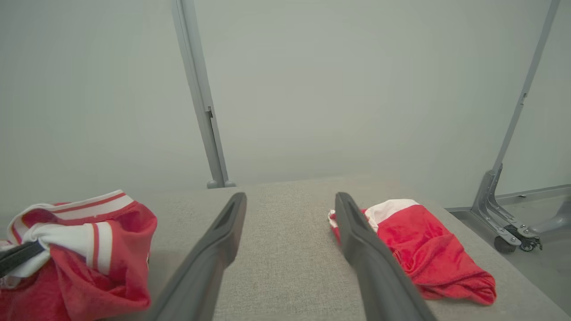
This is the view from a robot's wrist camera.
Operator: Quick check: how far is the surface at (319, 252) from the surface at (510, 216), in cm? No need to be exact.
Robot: 90 cm.
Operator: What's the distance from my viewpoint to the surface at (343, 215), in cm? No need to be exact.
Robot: 9 cm.
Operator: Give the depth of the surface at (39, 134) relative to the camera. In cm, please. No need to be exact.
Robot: 69 cm.
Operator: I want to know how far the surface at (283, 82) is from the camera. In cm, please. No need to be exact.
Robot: 67 cm.
